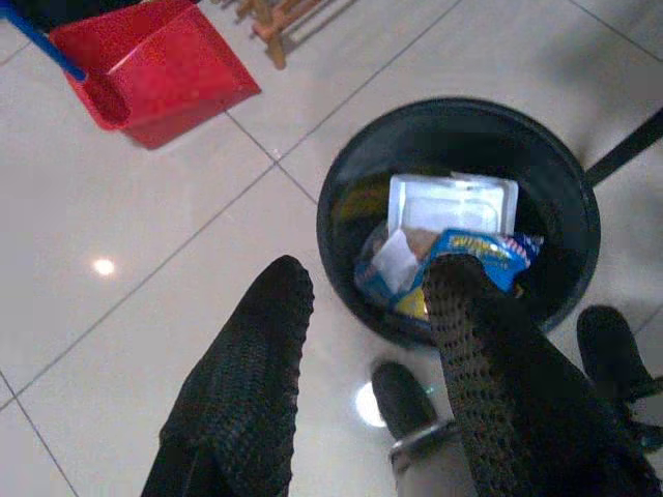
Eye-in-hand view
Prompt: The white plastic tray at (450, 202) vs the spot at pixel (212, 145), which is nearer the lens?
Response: white plastic tray at (450, 202)

